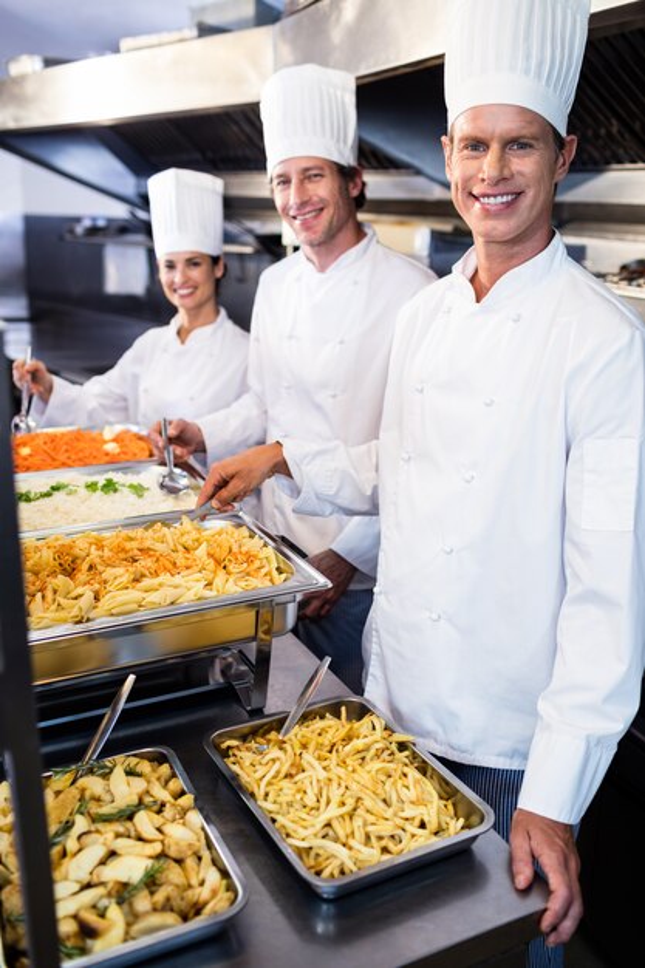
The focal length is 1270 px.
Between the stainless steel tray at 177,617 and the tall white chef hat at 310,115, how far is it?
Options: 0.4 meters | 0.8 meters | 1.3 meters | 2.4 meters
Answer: 1.3 meters
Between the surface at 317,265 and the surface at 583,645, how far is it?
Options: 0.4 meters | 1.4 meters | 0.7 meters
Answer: 1.4 meters
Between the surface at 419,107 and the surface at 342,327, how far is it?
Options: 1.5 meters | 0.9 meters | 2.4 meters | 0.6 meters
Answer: 0.9 meters
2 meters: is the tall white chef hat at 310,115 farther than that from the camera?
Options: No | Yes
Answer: Yes
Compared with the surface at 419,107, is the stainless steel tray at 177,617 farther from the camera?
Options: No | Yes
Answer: No
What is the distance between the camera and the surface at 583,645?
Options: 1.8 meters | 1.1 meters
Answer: 1.8 meters
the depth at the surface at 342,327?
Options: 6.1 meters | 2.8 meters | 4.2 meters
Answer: 2.8 meters
